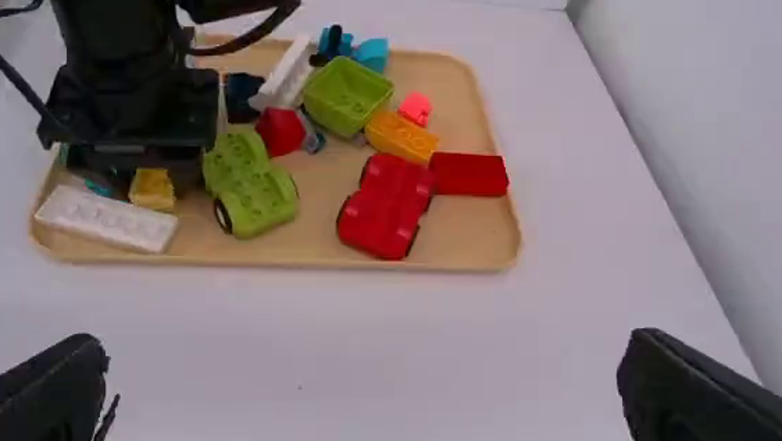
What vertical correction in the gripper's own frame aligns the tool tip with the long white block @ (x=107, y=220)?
Go 5 inches down.
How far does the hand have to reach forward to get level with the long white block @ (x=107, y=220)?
It's 11 inches.
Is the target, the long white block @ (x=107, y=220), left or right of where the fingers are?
Left, as far as I can tell.
